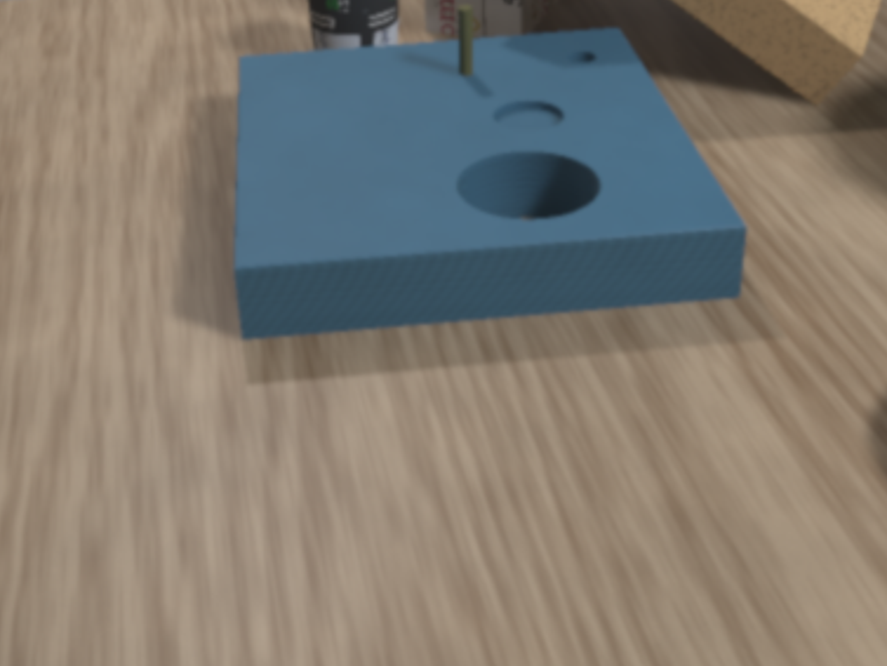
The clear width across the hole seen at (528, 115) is 2.4 centimetres.
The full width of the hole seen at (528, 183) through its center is 4.3 centimetres.
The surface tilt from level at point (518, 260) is 90°.
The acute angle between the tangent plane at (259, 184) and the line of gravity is 90°.
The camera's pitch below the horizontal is 35°.
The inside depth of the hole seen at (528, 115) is 0.3 centimetres.
